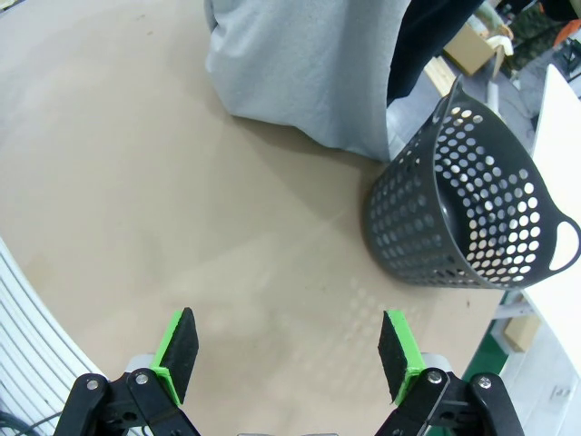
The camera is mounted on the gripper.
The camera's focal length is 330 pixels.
Input: Report the depth value at the pants near [309, 64]. Report lengths in inches. Leave out the unit.
Output: 14.4
Input: Measure how far the pants near [309, 64] and the black basket near [472, 209] are from each other. Report lengths in inches. Leave out the unit.
Output: 15.0
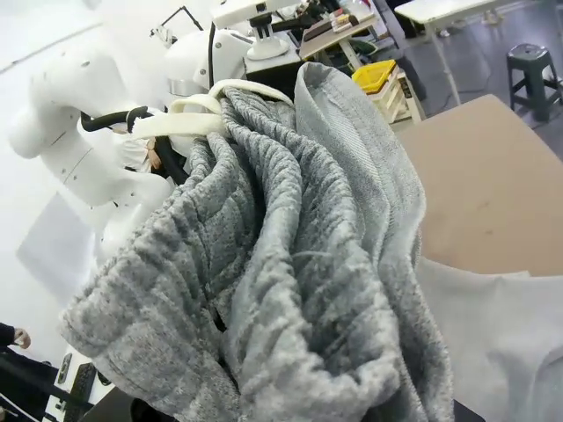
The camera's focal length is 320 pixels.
Input: Report the depth value at pixel [419, 146]. Report lengths in inches. Leave out the unit.
Output: 24.6
Input: Measure how far pixel [552, 222] and pixel [77, 274] are from each other. Report lengths in inches. Leave out the unit.
Output: 44.2
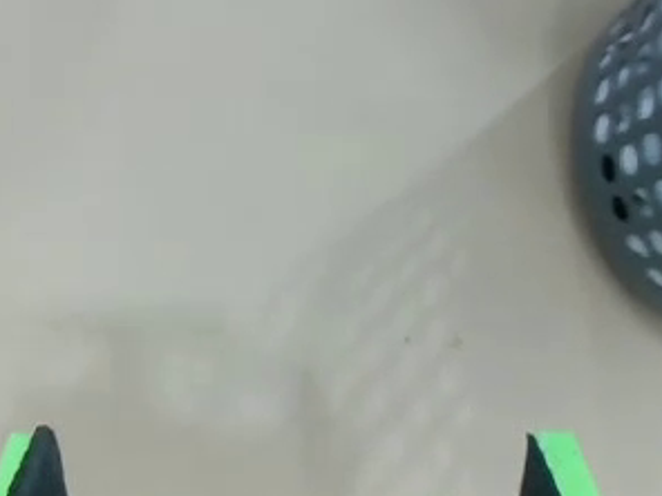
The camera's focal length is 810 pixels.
Input: Report the depth value at pixel [95, 130]. Report lengths in inches. Leave out the unit.
Output: 14.1
Input: Measure how far pixel [611, 262] and pixel [209, 284] are from each other. Report lengths in inches. Leave out the unit.
Output: 8.2
